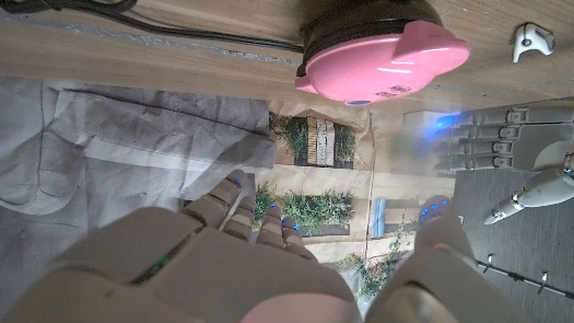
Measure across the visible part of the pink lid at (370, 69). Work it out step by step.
Real size ≈ 14.4 cm
Edges: (304, 90), (464, 41)
Size in pixels = √((464 - 304)² + (90 - 41)²) = 167 px
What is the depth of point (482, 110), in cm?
38.4
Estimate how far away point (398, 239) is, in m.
0.873
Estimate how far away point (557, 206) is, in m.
1.481
